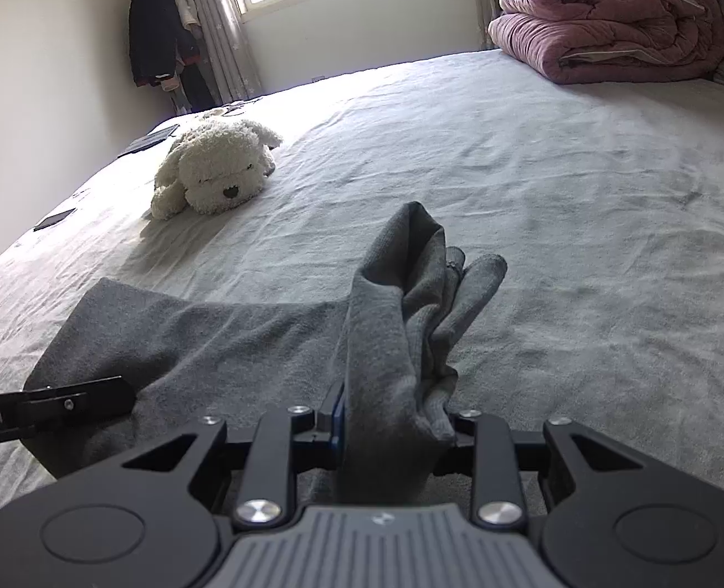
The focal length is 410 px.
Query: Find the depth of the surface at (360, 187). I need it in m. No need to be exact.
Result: Around 0.5 m
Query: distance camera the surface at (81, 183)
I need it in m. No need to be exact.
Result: Around 1.8 m
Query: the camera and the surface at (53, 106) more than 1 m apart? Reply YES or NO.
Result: YES
